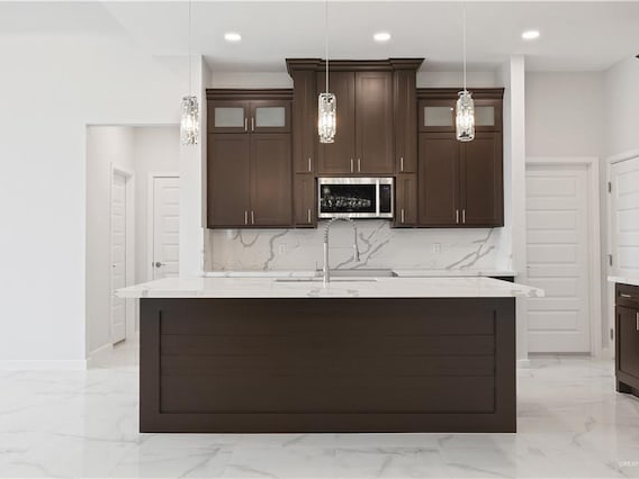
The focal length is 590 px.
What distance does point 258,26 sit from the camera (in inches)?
193

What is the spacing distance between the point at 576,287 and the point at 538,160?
1390 mm

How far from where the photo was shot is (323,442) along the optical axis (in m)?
3.39

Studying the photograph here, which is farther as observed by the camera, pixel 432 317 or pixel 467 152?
pixel 467 152

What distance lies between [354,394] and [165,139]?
4663mm

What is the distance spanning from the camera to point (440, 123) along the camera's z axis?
5.83 meters

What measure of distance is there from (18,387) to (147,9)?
10.6 ft

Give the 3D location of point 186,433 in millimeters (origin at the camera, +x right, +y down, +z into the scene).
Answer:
(-803, 1168, 3542)

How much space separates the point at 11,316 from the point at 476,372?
14.6 feet

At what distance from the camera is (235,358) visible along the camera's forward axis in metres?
3.55

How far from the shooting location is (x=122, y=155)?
22.1 feet

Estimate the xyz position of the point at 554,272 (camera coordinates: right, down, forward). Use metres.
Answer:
(2.45, 0.35, 6.13)

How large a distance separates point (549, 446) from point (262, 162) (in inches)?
145

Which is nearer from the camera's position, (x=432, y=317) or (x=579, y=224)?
(x=432, y=317)

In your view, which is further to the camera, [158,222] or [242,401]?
[158,222]

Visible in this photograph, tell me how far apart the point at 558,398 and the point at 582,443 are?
1047 mm

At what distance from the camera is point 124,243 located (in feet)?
23.1

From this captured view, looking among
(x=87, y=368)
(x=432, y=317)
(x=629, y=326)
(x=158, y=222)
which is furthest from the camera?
(x=158, y=222)

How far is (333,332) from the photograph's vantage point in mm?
3545

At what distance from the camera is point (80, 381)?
5.07 metres

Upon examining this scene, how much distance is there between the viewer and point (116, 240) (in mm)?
6795

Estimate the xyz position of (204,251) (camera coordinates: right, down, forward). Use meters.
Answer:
(-1.13, 0.12, 5.74)

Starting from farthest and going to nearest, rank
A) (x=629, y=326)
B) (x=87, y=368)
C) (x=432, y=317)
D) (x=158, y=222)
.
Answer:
(x=158, y=222) > (x=87, y=368) > (x=629, y=326) > (x=432, y=317)
